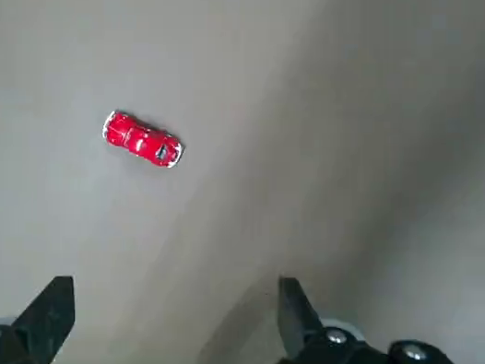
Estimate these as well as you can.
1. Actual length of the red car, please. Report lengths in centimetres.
11.7 centimetres
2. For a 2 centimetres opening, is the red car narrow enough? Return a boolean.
False
